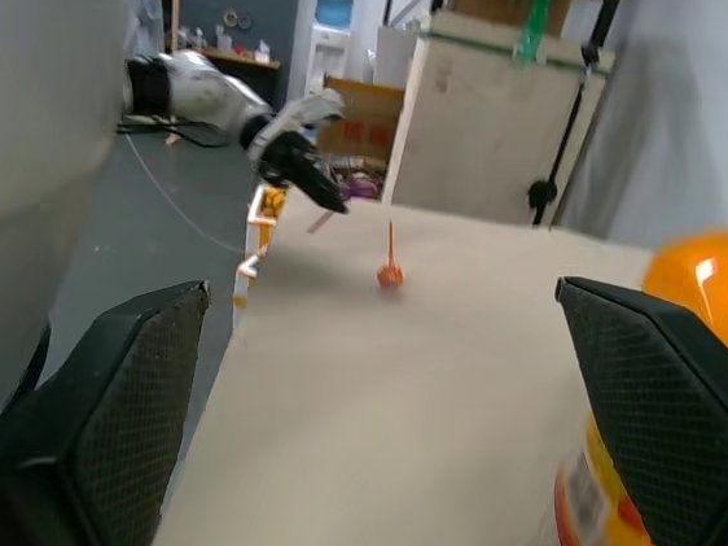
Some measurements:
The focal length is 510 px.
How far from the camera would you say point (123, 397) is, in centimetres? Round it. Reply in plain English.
Point (123, 397) sits 7 centimeters from the camera.
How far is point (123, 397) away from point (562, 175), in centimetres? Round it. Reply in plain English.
A string stretched from point (123, 397) to point (562, 175) would measure 118 centimeters.
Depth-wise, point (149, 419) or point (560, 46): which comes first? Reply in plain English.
Point (149, 419) and point (560, 46) differ in depth, and the closer of them is point (149, 419).
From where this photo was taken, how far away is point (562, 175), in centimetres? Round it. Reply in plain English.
Measured from the camera, point (562, 175) is 113 centimeters away.
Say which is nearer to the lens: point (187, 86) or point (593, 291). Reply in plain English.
Looking at point (187, 86) and point (593, 291), what sits nearer the lens is point (593, 291).
